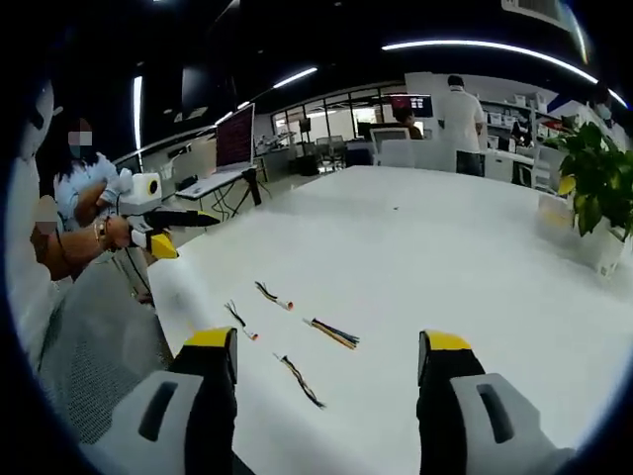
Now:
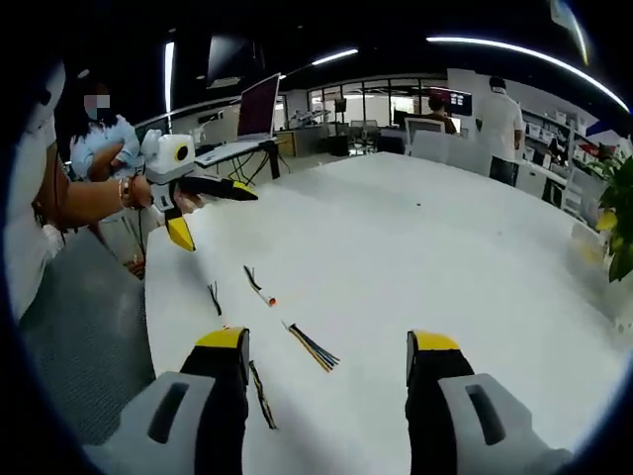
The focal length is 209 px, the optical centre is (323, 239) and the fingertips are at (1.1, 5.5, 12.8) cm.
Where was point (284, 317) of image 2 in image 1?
[305, 316]
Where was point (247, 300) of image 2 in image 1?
[266, 309]
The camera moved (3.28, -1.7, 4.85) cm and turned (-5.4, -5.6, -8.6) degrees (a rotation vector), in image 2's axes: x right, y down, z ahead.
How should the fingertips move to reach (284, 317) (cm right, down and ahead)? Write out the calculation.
In image 1: (305, 316)
Lens distortion: small
With the camera's turn undone = (305, 316) rotated by (5.4, 5.6, 8.6) degrees = (316, 292)
Parallax in x = 316 - 284 = 32 px
Pixels from centre = 316 - 323 = -7 px
Depth = (focal length * move right - pixels from centre * move ahead) / parallax = (209 * 3.28 - (-7) * 4.85) / 32 = (685.52 - (-33.95)) / 32 = 719.47 / 32 = 22.5 cm
Right of the camera ~ -4.5 cm
Down from the camera ~ 8.8 cm
Offset = (right, down, depth) - fingertips = (-4.5, 8.8, 22.5) - (1.1, 5.5, 12.8) = (-5.6, 3.3, 9.7) cm
Would closing now pinch that exact spot? no
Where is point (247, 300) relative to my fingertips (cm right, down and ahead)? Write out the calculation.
In image 1: (266, 309)
Lens distortion: small
With the camera's turn undone = (266, 309) rotated by (5.4, 5.6, 8.6) degrees = (281, 279)
Parallax in x = 281 - 247 = 34 px
Pixels from centre = 281 - 323 = -42 px
Depth = (focal length * move right - pixels from centre * move ahead) / parallax = (209 * 3.28 - (-42) * 4.85) / 34 = (685.52 - (-203.7)) / 34 = 889.22 / 34 = 26.2 cm
Right of the camera ~ -10.2 cm
Down from the camera ~ 8.2 cm
Offset = (right, down, depth) - fingertips = (-10.2, 8.2, 26.2) - (1.1, 5.5, 12.8) = (-11.3, 2.7, 13.4) cm
Would closing now pinch that exact spot? no
